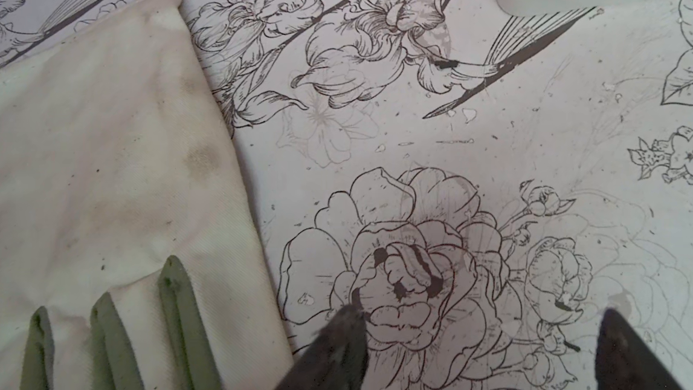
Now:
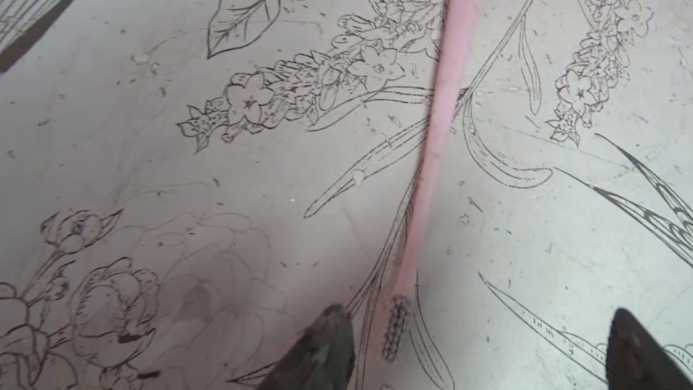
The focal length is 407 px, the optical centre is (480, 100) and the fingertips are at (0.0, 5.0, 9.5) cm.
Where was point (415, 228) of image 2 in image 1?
out of view
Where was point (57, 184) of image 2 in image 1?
[536, 158]
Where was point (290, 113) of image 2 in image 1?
out of view
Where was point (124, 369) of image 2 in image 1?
[555, 329]
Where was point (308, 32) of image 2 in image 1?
out of view
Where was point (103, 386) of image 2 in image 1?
[538, 333]
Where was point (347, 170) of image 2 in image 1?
out of view
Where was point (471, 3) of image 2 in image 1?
out of view
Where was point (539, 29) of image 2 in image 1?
out of view
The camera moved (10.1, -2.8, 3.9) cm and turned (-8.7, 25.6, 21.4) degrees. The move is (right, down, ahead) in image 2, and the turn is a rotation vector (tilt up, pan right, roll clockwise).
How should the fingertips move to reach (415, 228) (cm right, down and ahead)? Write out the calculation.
Match in image 1: out of view, so can't triangulate
Estimated depth ≈ 16.4 cm
Right of the camera ≈ -2.6 cm
Down from the camera ≈ 4.8 cm
From the fingertips = (right, down, depth) − fingertips = (-2.6, 4.8, 16.4) − (0.0, 5.0, 9.5) = (-2.6, -0.2, 6.9) cm
Between the fingers? no
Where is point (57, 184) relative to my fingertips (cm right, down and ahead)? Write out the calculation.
Match in image 1: (536, 158)
Lens distortion: small
Without the rotation = (536, 158) rotated by (8.7, -25.6, -21.4) degrees = (360, 107)
Disparity in x = 360 − 57 = 303 px
Pixels from centre = 360 − 480 = -120 px
Depth = (focal length × move right − pixels from centre × move ahead) ÷ disparity = (407 × 10.1 − (-120) × 3.9) ÷ 303 = (4110.7 − (-468)) ÷ 303 = 4578.7 ÷ 303 = 15.1 cm
Right of the camera ≈ -15.7 cm
Down from the camera ≈ 2.9 cm
From the fingertips = (right, down, depth) − fingertips = (-15.7, 2.9, 15.1) − (0.0, 5.0, 9.5) = (-15.7, -2.1, 5.6) cm
Between the fingers? no
